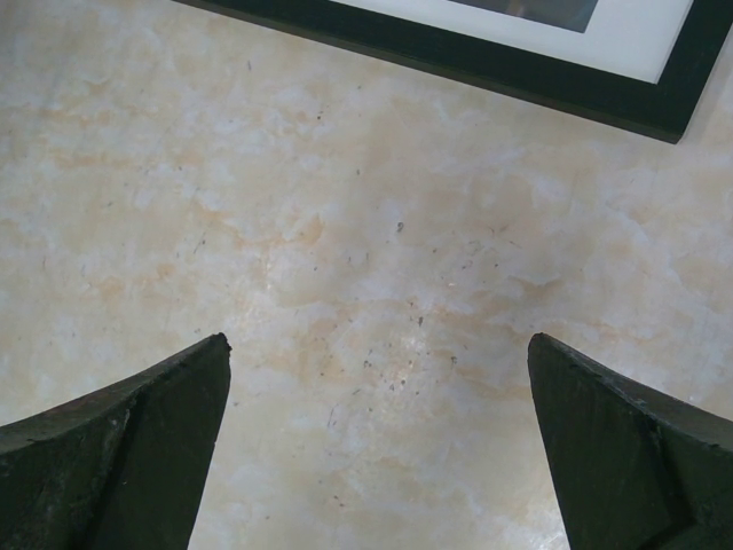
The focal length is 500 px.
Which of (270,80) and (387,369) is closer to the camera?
(387,369)

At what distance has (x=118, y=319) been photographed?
35.7 cm

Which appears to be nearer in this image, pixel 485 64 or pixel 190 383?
pixel 190 383

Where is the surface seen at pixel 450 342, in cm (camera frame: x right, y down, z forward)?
(4.8, 3.8, 27.9)

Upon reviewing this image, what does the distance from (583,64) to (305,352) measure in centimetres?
22.8

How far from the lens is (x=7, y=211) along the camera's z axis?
1.317 ft

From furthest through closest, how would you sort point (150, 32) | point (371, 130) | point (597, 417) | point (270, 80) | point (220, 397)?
point (150, 32), point (270, 80), point (371, 130), point (220, 397), point (597, 417)

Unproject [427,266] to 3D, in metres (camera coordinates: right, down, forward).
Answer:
(0.036, -0.005, 0.287)

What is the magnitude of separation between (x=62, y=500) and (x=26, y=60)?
1.489ft

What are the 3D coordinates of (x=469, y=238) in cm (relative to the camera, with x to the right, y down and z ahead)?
(5.9, -2.1, 28.0)

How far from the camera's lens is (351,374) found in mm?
297

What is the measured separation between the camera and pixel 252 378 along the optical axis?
31.8 cm

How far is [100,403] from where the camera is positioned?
94 millimetres

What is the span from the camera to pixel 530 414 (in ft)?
0.857

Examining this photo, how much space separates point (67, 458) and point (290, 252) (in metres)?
0.245

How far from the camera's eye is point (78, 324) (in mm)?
368

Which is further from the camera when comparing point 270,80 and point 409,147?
point 270,80

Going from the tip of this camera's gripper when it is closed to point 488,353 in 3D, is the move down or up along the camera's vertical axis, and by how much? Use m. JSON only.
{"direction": "down", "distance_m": 0.022}

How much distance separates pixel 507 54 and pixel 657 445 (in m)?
0.252

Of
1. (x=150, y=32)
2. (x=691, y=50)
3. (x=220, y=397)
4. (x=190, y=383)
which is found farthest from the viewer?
(x=150, y=32)

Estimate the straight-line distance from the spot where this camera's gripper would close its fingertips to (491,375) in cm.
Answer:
14.2

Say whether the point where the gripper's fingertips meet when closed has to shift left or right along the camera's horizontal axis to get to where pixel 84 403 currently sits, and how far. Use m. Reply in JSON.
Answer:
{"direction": "left", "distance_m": 0.057}

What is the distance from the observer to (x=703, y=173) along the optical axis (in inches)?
9.59

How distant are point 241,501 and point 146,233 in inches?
7.57

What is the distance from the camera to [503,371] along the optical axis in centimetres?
26.8

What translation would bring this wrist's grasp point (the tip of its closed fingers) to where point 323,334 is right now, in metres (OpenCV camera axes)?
(-0.030, 0.015, 0.156)

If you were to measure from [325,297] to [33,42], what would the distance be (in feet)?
1.081
